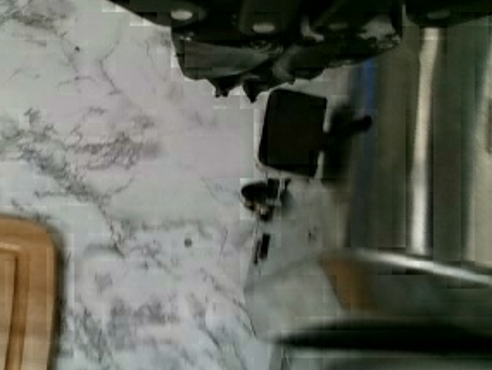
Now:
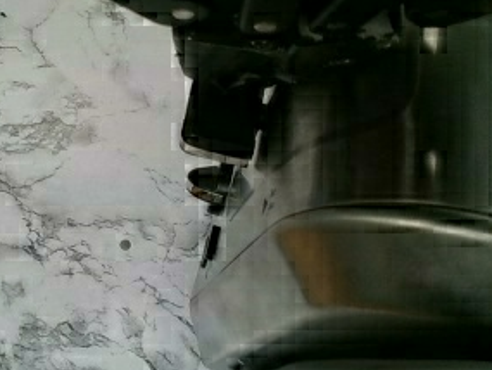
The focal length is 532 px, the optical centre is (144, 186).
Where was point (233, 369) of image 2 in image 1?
[282, 342]
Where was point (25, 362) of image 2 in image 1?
[116, 337]
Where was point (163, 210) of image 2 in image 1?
[218, 213]
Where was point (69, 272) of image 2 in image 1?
[145, 265]
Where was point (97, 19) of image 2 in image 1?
[154, 48]
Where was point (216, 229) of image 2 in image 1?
[266, 237]
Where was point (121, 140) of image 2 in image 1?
[181, 156]
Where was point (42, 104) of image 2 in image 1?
[114, 126]
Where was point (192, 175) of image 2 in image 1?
[246, 189]
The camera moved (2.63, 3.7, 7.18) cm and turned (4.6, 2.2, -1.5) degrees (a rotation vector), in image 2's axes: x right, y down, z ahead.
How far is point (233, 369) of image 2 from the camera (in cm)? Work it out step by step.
Same point in image 1: (282, 342)
Lens distortion: small
Without the rotation = (282, 342) rotated by (-4.6, -2.2, 1.5) degrees = (259, 391)
Shift in x = 259 - 233 = 26 px
Pixels from centre = 259 - 144 = 115 px
Depth = (focal length × move right - pixels from centre × move ahead) / shift = (532 × 2.63 - 115 × 7.18) / 26 = (1399.16 - 825.7) / 26 = 573.46 / 26 = 22.1 cm
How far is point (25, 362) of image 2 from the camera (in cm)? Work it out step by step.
Same point in image 1: (116, 337)
Lens distortion: small
Without the rotation = (116, 337) rotated by (-4.6, -2.2, 1.5) degrees = (90, 384)
Shift in x = 90 - 25 = 65 px
Pixels from centre = 90 - 144 = -54 px
Depth = (focal length × move right - pixels from centre × move ahead) / shift = (532 × 2.63 - (-54) × 7.18) / 65 = (1399.16 - (-387.72)) / 65 = 1786.88 / 65 = 27.5 cm
